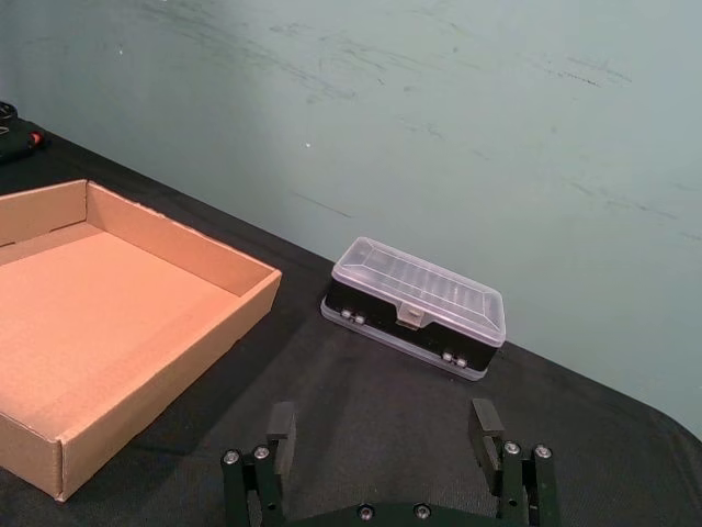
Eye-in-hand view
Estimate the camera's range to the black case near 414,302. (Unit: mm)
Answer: It's 360 millimeters away.
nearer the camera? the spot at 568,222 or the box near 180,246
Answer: The box near 180,246 is nearer.
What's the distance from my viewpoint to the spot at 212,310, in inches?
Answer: Roughly 13.5 inches from the viewpoint.
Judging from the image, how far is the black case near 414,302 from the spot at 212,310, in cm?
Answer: Straight line: 16.4 centimeters.
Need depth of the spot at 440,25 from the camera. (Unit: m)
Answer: Roughly 0.592 meters from the viewpoint.
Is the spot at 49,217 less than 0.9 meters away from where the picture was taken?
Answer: Yes.
